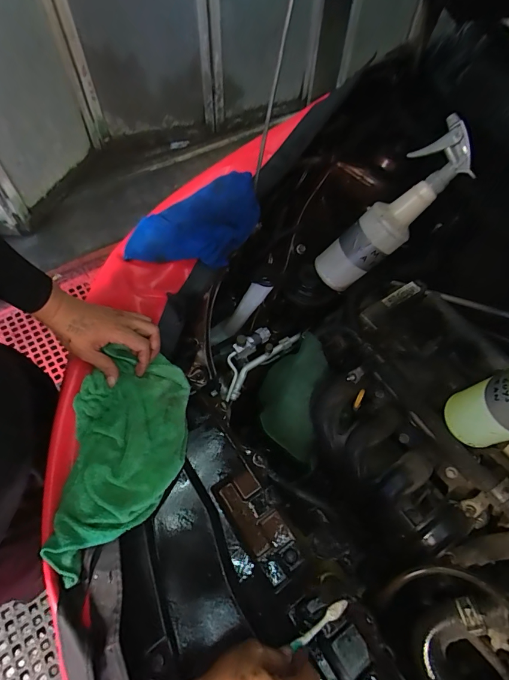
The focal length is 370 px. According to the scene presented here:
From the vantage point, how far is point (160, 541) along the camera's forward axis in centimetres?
48.0

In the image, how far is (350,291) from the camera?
2.243 ft

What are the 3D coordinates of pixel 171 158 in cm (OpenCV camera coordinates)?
(-45.0, -98.2, 201.1)

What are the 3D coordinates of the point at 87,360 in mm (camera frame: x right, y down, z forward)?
(-233, 29, 517)

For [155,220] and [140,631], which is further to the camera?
[155,220]

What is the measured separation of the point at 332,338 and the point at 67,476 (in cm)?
45.5

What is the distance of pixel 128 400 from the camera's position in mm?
509

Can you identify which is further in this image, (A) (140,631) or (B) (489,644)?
(B) (489,644)

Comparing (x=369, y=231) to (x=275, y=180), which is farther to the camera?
(x=275, y=180)

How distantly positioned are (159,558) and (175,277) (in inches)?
16.52

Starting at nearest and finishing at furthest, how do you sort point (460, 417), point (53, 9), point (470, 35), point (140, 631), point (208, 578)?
point (140, 631) → point (208, 578) → point (460, 417) → point (470, 35) → point (53, 9)

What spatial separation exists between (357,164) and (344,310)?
27.8cm

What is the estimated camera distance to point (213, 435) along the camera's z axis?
0.583 metres

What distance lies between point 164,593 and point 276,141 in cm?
70.4

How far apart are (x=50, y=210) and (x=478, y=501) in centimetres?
188.5

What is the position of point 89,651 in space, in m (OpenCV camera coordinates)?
(-0.173, 0.327, 0.389)

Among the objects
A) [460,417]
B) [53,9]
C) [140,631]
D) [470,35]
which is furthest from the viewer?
[53,9]

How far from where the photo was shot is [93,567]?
43.6 cm

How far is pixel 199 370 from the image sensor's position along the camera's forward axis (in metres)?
0.641

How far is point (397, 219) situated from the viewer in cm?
59.3

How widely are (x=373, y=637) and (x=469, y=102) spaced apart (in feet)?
2.663

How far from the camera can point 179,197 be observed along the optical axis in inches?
25.34

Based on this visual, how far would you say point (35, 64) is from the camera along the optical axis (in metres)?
1.466
